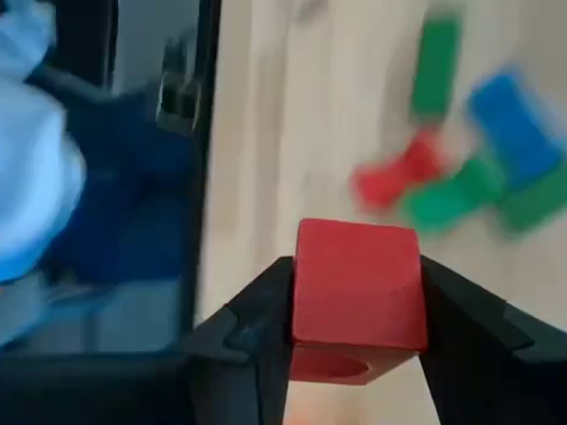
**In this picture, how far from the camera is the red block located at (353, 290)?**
0.087 m

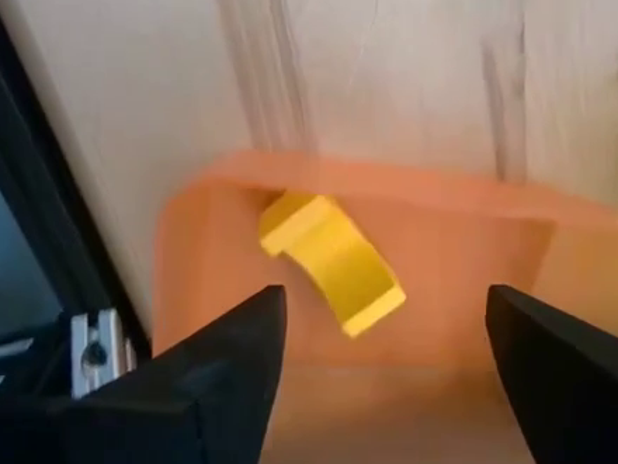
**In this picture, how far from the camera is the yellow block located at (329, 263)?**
0.188 m

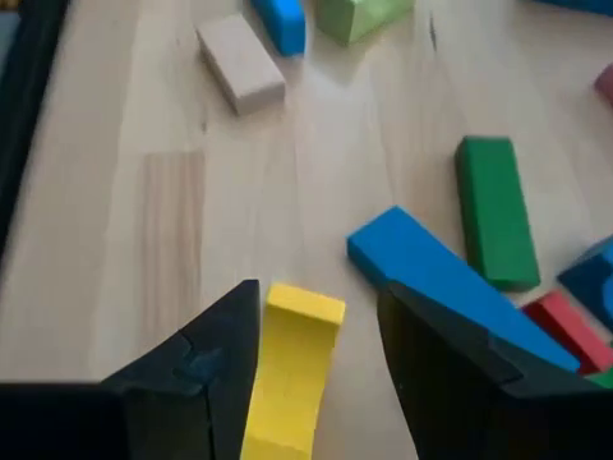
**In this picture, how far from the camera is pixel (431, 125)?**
0.228 m

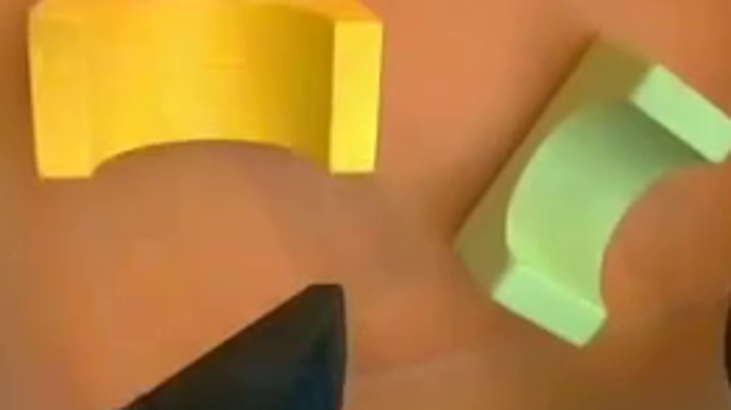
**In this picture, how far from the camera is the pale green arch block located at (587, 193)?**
0.203 m

